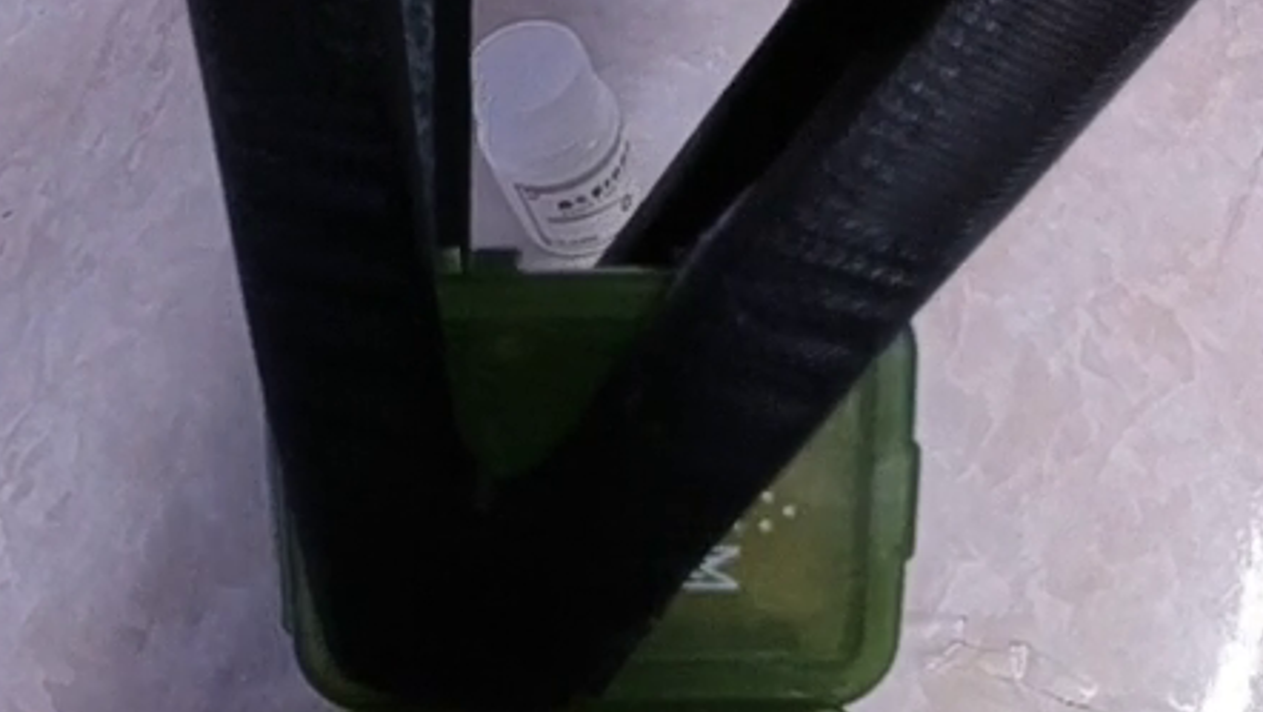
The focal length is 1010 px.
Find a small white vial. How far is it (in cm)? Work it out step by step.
Location: (547, 118)
Edge pixels: (495, 170), (619, 105)
Apparent size = sqrt((619 - 495)**2 + (170 - 105)**2) = 140 px
True size ~ 3.2 cm
Depth = focal length * true size / apparent size = 1010 * 3.2 / 140 = 23.1 cm
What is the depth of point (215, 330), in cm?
28.3
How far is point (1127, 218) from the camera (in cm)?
22.6
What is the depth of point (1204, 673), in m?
0.187
